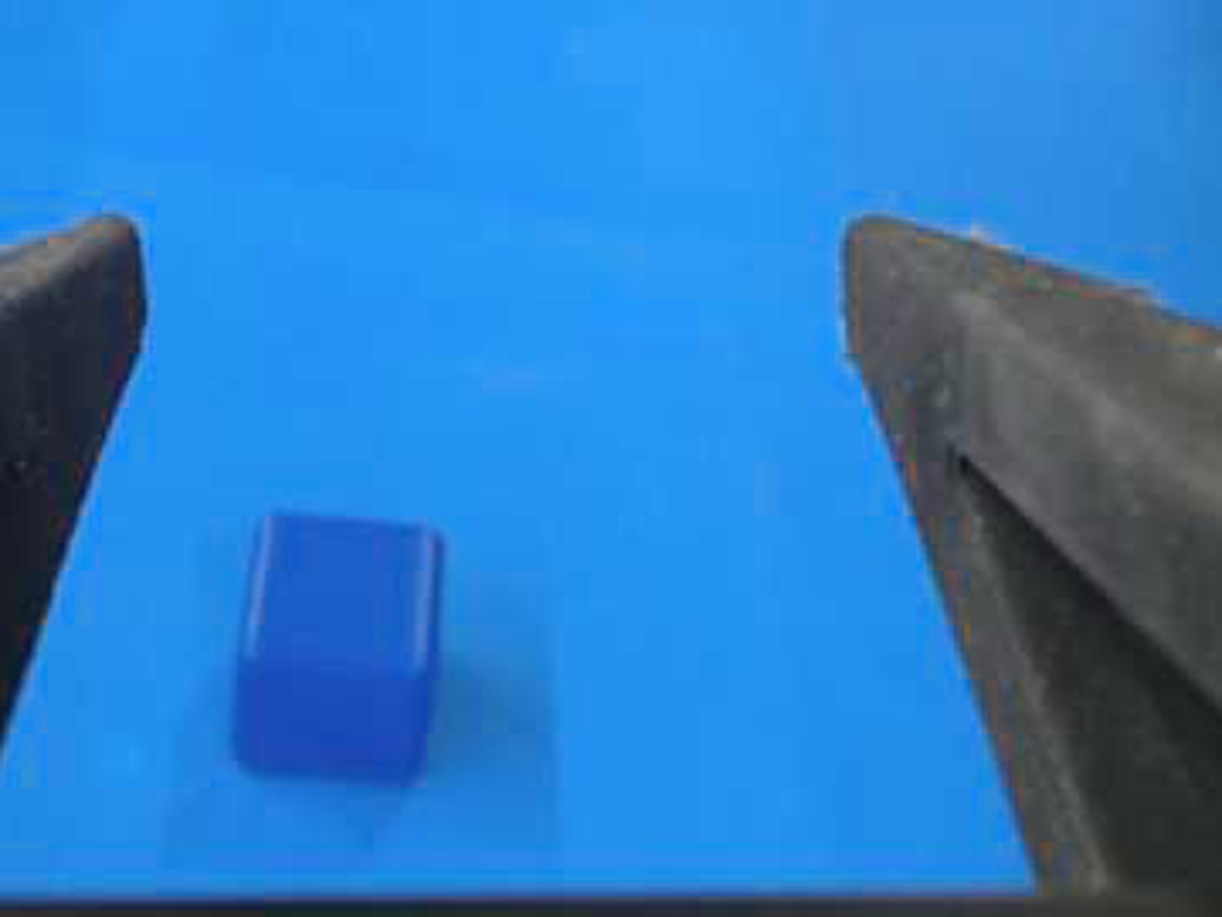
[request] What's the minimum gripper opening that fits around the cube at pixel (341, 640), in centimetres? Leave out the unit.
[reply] 3.9
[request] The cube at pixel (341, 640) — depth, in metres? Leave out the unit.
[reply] 0.441
